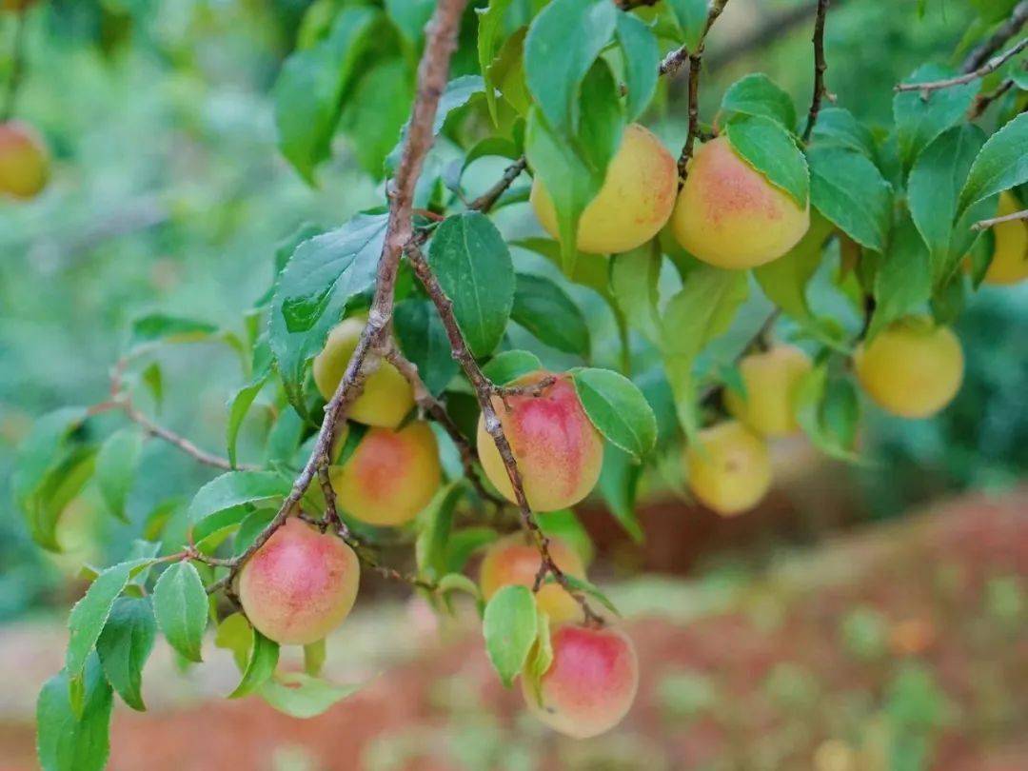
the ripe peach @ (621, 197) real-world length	44 mm
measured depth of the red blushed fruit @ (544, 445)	469 mm
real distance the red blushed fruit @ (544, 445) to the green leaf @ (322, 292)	84 mm
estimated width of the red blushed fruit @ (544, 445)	37 mm
